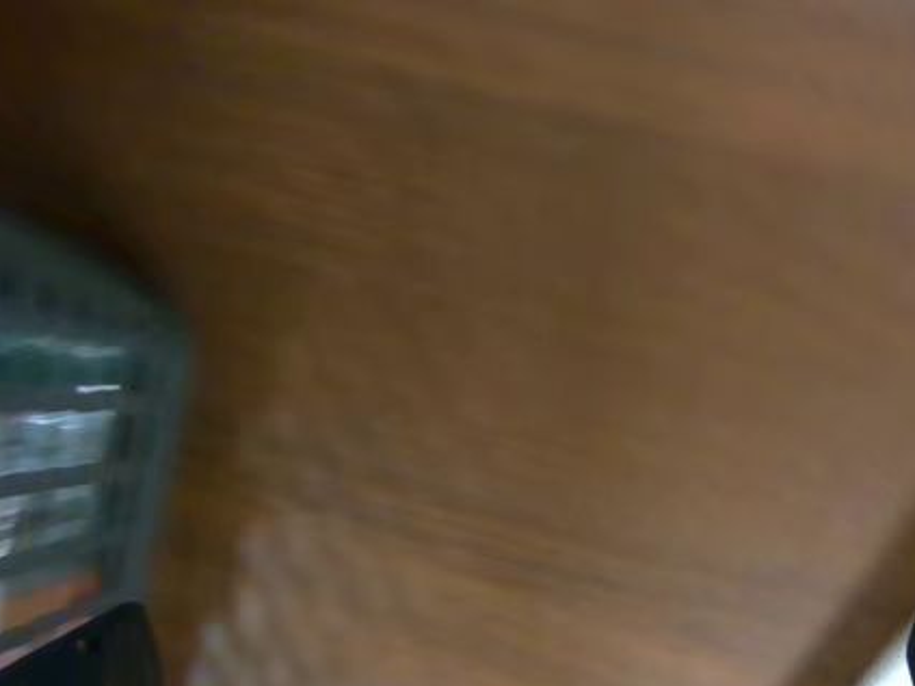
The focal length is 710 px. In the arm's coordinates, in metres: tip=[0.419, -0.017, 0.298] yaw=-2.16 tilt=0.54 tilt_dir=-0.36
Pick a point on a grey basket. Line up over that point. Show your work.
Grey basket: pixel (9, 364)
Where the gripper would land: (591, 489)
Error right in the image ≈ -0.282 m
Error up in the image ≈ 0.062 m
Image right, in the arm's axes = (cos(yaw), sin(yaw)) = (cos(-2.16), sin(-2.16)) = (-0.556, -0.831)
Image up, in the arm's axes = (-sin(yaw), cos(yaw)) = (0.831, -0.556)
Move = error right × image right + error up × image up = -0.282 × (-0.556, -0.831) + 0.062 × (0.831, -0.556) = (0.208, 0.200) m
New position = tip + move = (0.419, -0.017) + (0.208, 0.200) = (0.627, 0.183) m
Length of the move = √(0.208² + 0.200²) = 0.289 m
Lined up to begin with (within 0.02 m)? 0.289 ≥ 0.02, so no
